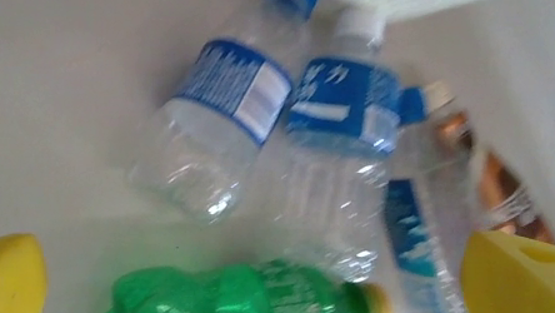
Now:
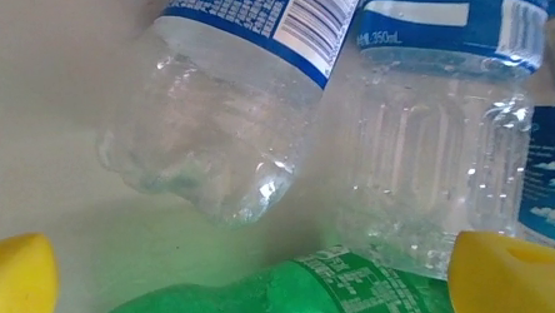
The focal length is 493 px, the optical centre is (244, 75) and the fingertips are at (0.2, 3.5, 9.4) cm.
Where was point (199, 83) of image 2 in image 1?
[189, 138]
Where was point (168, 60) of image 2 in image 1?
[173, 123]
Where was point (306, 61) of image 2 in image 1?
[252, 129]
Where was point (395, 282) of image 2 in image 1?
[299, 275]
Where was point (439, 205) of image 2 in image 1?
[327, 228]
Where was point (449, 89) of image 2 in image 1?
[335, 158]
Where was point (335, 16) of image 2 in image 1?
[270, 107]
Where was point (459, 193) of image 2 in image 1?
[339, 221]
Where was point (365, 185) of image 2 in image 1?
[285, 213]
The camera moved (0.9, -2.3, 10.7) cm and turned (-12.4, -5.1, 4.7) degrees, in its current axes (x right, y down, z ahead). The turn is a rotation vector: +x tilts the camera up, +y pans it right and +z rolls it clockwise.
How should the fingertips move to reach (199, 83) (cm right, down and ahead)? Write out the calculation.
Same point in image 1: (189, 138)
Lens distortion: small
With the camera's turn undone = (189, 138) rotated by (12.4, 5.1, -4.7) degrees = (234, 33)
Parallax in y = 33 - 83 = -50 px
Pixels from centre = 33 - 75 = -42 px
Depth = (focal length * move down - pixels from centre * move ahead) / parallax = (493 * (-2.3) - (-42) * 10.7) / (-50) = (-1133.9 - (-449.4)) / (-50) = -684.5 / (-50) = 13.7 cm
Right of the camera = (x - centre x) * depth / focal length = (199 - 244) * 13.7 / 493 = -1.3 cm
Down from the camera = (y - centre y) * depth / focal length = (83 - 75) * 13.7 / 493 = 0.2 cm
Offset = (right, down, depth) - fingertips = (-1.3, 0.2, 13.7) - (0.2, 3.5, 9.4) = (-1.5, -3.3, 4.3) cm
Between the fingers? no
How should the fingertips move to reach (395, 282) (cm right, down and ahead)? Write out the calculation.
Same point in image 1: (299, 275)
Lens distortion: small
With the camera's turn undone = (299, 275) rotated by (12.4, 5.1, -4.7) degrees = (351, 155)
Parallax in y = 155 - 282 = -127 px
Pixels from centre = 155 - 75 = 80 px
Depth = (focal length * move down - pixels from centre * move ahead) / parallax = (493 * (-2.3) - 80 * 10.7) / (-127) = (-1133.9 - 856) / (-127) = -1989.9 / (-127) = 15.7 cm
Right of the camera = (x - centre x) * depth / focal length = (395 - 244) * 15.7 / 493 = 4.8 cm
Down from the camera = (y - centre y) * depth / focal length = (282 - 75) * 15.7 / 493 = 6.6 cm
Offset = (right, down, depth) - fingertips = (4.8, 6.6, 15.7) - (0.2, 3.5, 9.4) = (4.6, 3.1, 6.3) cm
Between the fingers? no
